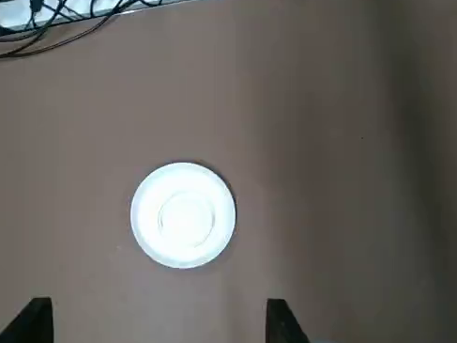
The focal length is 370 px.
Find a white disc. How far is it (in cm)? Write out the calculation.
Pixel: (182, 205)
Endpoints: (130, 215), (235, 215)
Apparent size = 235 - 130 = 105 px
Physical size ~ 18.6 cm
Distance = focal length * physical size / apparent size = 370 * 18.6 / 105 = 65.5 cm
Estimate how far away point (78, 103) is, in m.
0.687
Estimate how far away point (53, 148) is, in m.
0.689
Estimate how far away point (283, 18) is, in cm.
64.9
